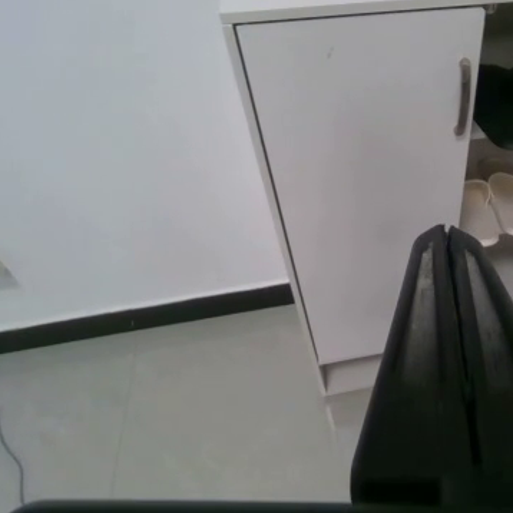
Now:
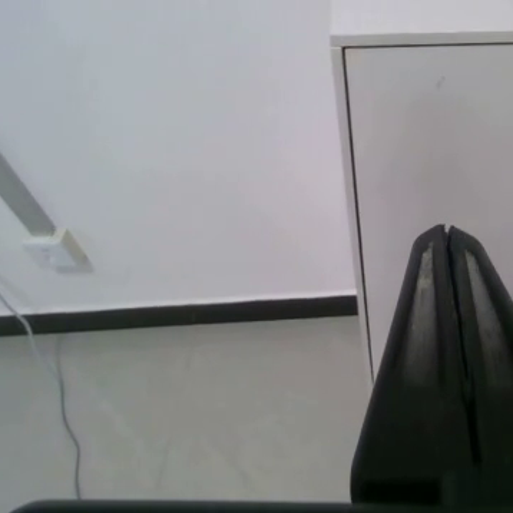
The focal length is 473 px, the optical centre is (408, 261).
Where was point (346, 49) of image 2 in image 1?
[236, 26]
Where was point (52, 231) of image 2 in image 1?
out of view
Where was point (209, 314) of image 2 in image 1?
[149, 318]
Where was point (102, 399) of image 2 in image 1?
[42, 415]
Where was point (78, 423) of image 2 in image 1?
[17, 443]
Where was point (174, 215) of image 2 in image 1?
[98, 218]
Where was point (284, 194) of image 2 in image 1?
[209, 186]
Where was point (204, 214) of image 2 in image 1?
[129, 214]
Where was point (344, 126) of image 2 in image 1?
[246, 101]
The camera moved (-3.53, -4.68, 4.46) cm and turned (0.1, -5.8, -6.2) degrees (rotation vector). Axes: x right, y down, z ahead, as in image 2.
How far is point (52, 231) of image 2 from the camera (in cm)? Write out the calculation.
In image 1: out of view, so can't triangulate
Depth by eye ≈ 83.1 cm
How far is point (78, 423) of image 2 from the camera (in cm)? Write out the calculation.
In image 1: (17, 443)
Lens distortion: small
Without the rotation = (17, 443) rotated by (-0.1, 5.8, 6.2) degrees = (76, 393)
Disparity in y = 393 − 423 = -30 px
Pixels from centre = 393 − 261 = 132 px
Depth = (focal length × move down − pixels from centre × move ahead) ÷ disparity = (473 × (-4.68) − 132 × 4.46) ÷ (-30) = (-2213.64 − 588.72) ÷ (-30) = -2802.36 ÷ (-30) = 93.4 cm
